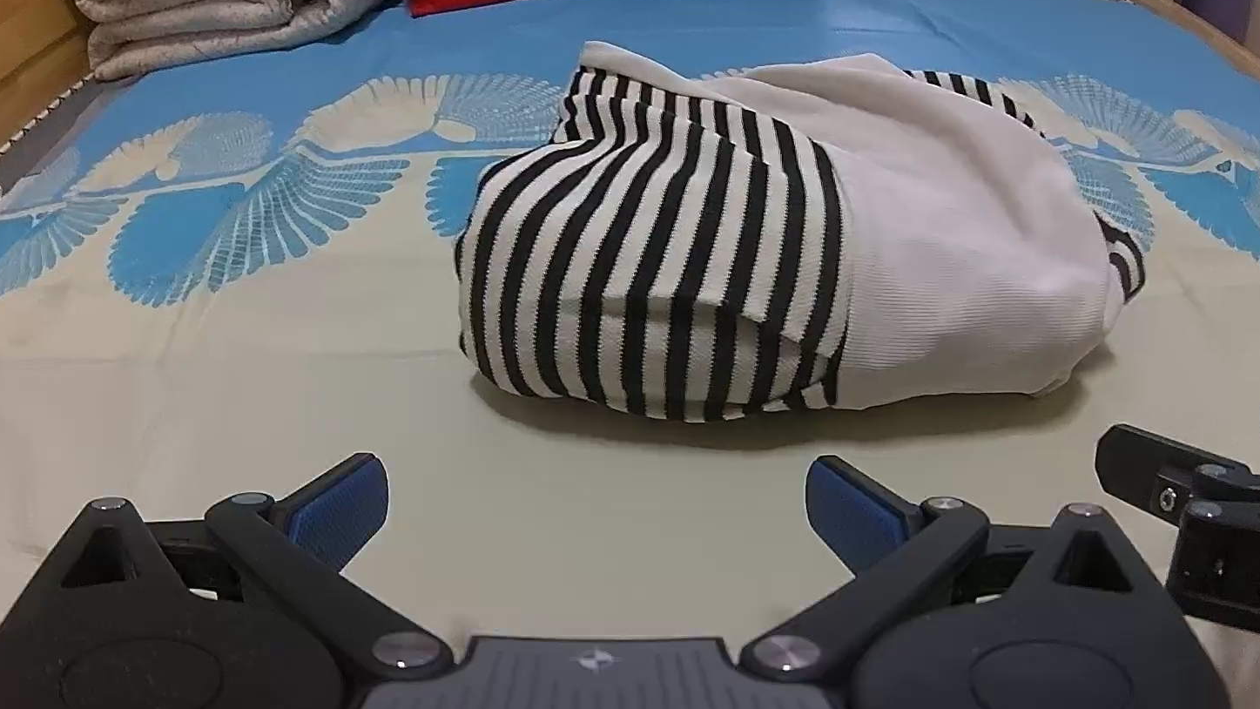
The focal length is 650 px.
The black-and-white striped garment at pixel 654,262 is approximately 0.16 m in width.
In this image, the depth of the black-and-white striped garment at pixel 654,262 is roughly 0.25 m.
